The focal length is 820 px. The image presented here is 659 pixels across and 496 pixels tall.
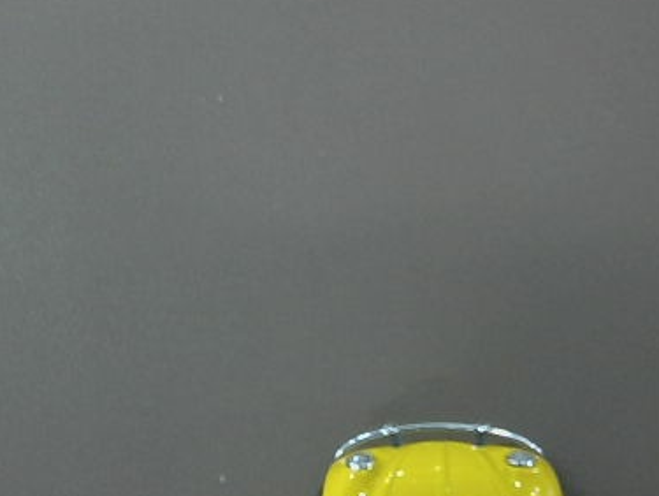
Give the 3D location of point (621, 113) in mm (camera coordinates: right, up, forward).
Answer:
(67, 31, 184)

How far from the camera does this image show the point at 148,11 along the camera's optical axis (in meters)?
0.200

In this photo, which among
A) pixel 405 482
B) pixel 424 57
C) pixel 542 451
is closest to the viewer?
pixel 405 482

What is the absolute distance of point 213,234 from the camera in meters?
0.185

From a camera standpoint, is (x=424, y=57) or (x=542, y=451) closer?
(x=542, y=451)

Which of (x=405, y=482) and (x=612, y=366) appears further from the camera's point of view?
(x=612, y=366)

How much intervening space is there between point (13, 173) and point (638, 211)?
142 mm

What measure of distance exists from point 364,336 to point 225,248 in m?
0.037

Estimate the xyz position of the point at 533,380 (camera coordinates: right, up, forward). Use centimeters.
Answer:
(4.4, -2.9, 17.2)

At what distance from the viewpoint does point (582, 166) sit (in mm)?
182

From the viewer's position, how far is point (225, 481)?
17.3cm

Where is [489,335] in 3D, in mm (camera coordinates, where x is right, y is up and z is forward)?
(35, -19, 175)

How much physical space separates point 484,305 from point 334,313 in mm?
33

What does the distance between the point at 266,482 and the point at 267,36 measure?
102mm

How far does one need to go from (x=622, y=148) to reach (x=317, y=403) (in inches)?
3.52

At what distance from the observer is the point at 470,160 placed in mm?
184

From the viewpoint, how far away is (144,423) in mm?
177

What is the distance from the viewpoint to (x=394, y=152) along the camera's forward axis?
186mm

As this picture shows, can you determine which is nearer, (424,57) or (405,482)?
(405,482)

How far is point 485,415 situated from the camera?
17.2cm

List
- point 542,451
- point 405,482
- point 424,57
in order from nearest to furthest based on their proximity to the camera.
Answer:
point 405,482 → point 542,451 → point 424,57

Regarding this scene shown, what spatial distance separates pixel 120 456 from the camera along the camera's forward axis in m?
0.176

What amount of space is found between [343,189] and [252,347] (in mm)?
41
